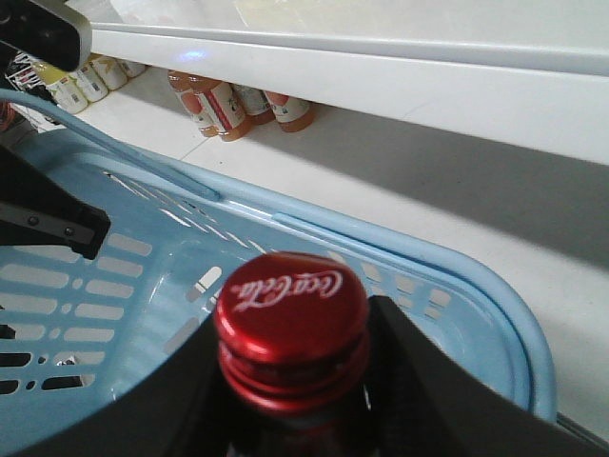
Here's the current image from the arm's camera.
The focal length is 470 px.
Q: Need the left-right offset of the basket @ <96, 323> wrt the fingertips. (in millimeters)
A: 161 mm to the left
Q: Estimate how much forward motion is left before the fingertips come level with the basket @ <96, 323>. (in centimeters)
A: 21.6 cm
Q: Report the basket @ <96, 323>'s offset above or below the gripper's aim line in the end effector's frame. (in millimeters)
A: 141 mm down
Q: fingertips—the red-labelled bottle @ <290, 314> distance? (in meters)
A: 0.039 m
